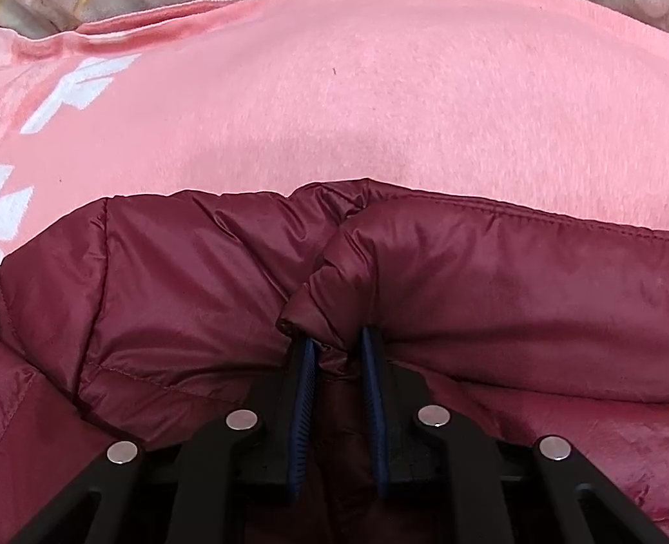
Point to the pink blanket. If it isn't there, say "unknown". (401, 94)
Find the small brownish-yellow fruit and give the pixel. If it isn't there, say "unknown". unknown
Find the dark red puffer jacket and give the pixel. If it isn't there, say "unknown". (563, 298)
